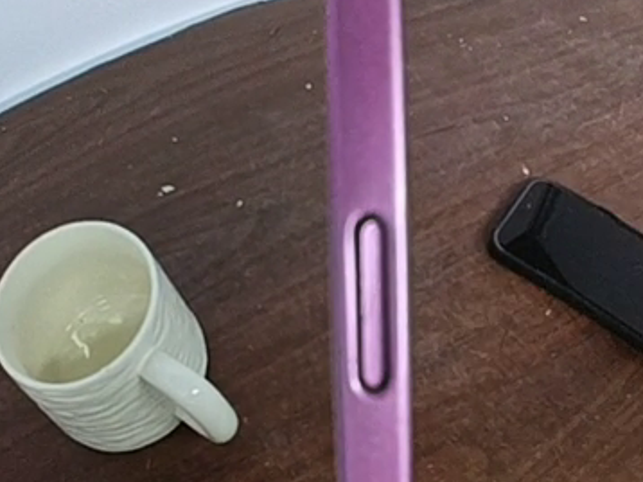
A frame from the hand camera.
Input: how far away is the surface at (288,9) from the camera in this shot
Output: About 53.3 cm from the camera.
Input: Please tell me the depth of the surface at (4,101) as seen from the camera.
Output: Looks like 49.7 cm.
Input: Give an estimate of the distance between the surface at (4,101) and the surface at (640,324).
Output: It comes to 54.3 cm.
